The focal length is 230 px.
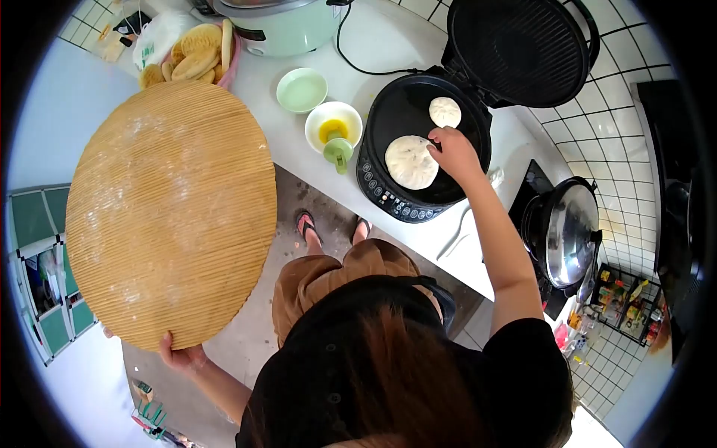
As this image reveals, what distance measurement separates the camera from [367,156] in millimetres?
494

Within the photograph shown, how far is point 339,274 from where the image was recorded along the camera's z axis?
0.435 metres

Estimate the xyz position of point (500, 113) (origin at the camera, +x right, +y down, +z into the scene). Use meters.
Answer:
(0.442, -0.329, 0.540)

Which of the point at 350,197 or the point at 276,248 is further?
the point at 276,248

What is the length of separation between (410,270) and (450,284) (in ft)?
3.349

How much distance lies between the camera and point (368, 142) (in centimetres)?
48.9

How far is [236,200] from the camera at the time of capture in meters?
0.315

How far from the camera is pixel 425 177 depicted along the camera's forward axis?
0.514 metres

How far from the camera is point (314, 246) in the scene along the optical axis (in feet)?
3.886

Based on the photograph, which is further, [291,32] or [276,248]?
[276,248]

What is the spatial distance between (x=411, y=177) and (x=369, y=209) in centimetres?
13.8

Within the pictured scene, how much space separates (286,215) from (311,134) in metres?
0.844

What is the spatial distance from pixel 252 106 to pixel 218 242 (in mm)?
389

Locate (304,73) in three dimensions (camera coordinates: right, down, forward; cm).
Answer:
(-11.5, -33.7, 43.4)

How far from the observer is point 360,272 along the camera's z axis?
42.6 cm

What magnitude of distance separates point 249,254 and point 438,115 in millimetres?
509

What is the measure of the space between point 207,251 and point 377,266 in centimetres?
30.9

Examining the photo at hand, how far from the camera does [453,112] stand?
1.630 feet

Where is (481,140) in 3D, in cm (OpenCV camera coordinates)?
(33.6, -21.6, 51.8)

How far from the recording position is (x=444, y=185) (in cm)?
52.4
